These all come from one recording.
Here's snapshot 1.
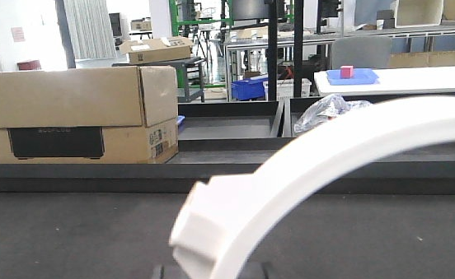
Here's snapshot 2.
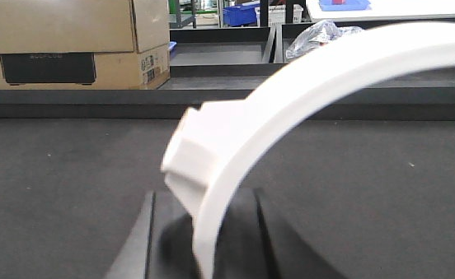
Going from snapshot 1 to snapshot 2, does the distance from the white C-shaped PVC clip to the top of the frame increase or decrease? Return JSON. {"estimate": "decrease"}
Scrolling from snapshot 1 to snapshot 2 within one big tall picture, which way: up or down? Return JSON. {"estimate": "down"}
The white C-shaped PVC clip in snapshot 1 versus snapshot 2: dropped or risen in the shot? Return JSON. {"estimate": "dropped"}
